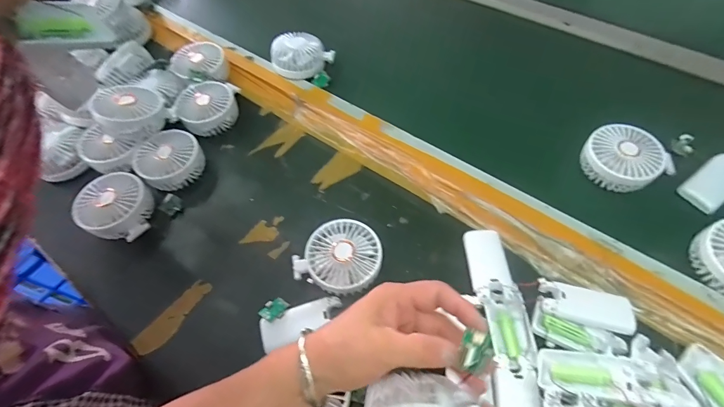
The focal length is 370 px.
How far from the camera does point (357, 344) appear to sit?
251 mm

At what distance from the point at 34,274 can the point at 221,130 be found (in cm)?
35.5

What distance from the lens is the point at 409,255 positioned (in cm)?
46.1

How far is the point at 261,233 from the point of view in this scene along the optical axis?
0.491m

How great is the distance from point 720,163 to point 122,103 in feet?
2.664

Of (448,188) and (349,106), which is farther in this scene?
(349,106)

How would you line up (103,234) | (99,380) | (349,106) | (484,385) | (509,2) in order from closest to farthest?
(484,385) < (99,380) < (103,234) < (349,106) < (509,2)

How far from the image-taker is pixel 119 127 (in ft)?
1.681

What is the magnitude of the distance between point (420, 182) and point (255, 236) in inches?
9.23

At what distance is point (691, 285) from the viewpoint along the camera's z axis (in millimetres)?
405

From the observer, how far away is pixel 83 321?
497mm

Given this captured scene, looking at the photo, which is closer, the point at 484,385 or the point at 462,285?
the point at 484,385

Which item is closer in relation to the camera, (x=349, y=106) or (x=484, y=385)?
(x=484, y=385)

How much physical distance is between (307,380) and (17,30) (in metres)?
0.333

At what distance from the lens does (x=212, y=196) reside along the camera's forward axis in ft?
1.756

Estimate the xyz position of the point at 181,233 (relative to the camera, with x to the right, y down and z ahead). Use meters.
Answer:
(-0.258, 0.043, 0.524)

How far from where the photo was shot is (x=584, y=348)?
0.377 metres

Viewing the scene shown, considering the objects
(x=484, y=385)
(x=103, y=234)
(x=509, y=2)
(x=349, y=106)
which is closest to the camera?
(x=484, y=385)

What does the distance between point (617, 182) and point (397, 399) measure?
38.3 centimetres

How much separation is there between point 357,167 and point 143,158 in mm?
311

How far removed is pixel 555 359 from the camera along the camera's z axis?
37.0 cm

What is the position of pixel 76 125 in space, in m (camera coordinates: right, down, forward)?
(-0.465, -0.126, 0.596)

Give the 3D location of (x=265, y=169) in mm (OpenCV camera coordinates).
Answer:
(-145, -51, 553)
